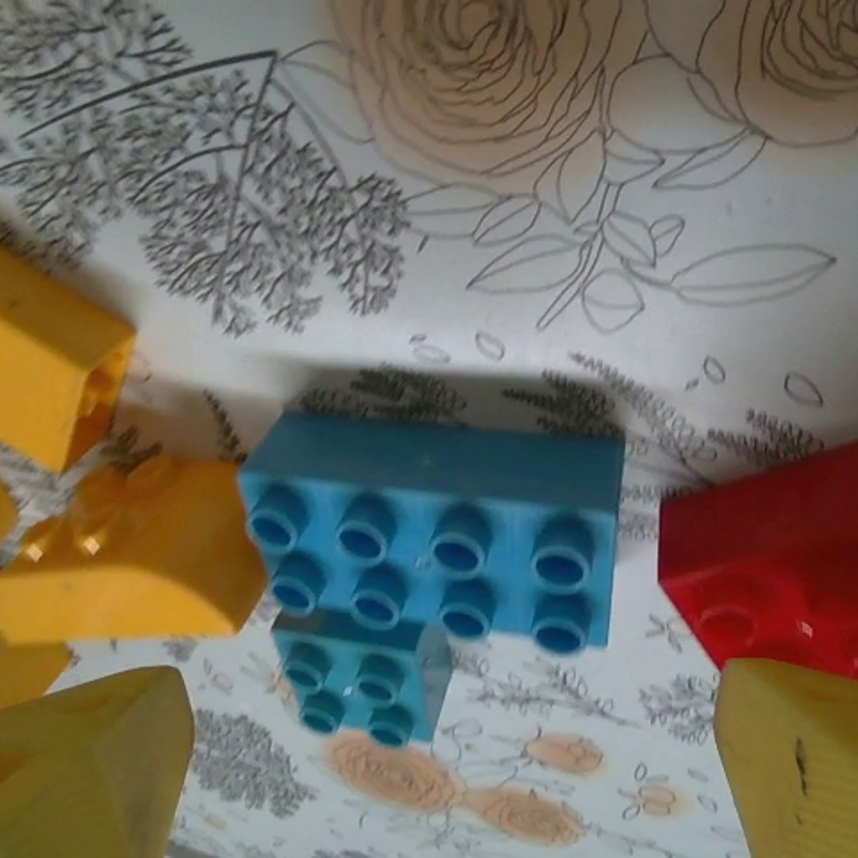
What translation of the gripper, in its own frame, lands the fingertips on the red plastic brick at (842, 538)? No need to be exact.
5 centimetres right; 2 centimetres up; 1 centimetre forward
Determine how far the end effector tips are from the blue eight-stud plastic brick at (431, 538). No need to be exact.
roughly 3 centimetres
